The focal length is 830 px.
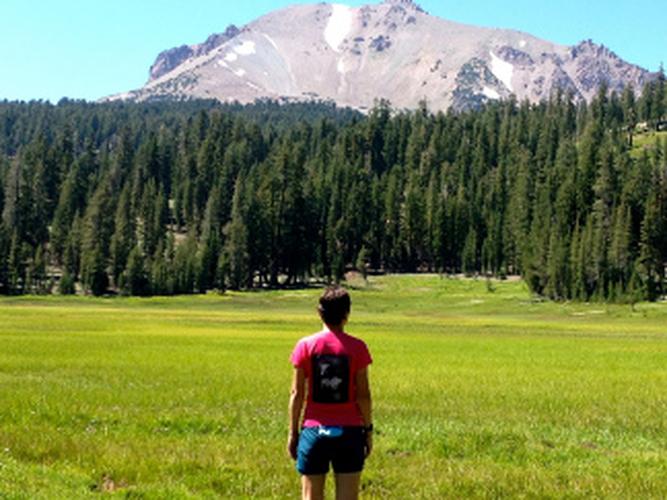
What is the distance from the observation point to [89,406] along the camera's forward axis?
2322cm

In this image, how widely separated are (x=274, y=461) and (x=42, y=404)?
31.3 ft

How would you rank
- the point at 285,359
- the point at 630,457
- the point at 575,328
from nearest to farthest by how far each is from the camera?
the point at 630,457
the point at 285,359
the point at 575,328

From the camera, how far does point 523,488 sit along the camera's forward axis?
1412 cm

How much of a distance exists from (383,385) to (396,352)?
14889 millimetres

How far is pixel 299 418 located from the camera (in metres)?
9.73

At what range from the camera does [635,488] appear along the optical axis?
1394cm

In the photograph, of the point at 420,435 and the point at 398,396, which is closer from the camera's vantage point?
the point at 420,435

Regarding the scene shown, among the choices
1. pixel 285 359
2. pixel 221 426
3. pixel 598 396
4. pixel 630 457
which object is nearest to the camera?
pixel 630 457

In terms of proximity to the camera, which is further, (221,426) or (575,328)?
(575,328)

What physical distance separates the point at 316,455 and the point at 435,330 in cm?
6289

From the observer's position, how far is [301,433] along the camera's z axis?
977cm

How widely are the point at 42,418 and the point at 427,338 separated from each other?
131 feet

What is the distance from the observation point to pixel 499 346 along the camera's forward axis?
4997 cm

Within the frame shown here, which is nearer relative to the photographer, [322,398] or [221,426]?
[322,398]

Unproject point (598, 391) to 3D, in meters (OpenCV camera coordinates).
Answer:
(9.06, 4.90, 27.73)

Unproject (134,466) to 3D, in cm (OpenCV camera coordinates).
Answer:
(-364, 405, 1571)

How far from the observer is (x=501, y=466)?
16.0 m

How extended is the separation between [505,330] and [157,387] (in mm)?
48730

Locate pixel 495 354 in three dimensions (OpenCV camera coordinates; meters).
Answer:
(8.63, 5.65, 43.37)

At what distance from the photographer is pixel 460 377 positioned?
1258 inches

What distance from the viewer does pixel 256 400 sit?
25324mm

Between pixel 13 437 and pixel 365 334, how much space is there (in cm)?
4830
